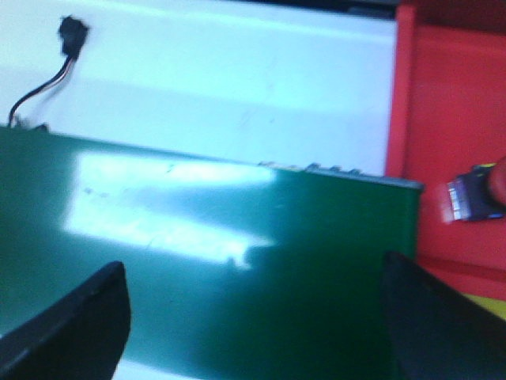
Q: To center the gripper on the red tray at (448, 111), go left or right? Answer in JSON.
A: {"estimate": "right"}
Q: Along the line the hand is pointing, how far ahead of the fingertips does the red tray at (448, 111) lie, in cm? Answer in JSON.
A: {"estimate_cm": 24.4}
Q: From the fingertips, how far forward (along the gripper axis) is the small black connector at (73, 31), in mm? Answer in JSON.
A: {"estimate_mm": 290}
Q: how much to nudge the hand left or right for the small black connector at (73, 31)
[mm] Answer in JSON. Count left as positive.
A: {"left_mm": 169}
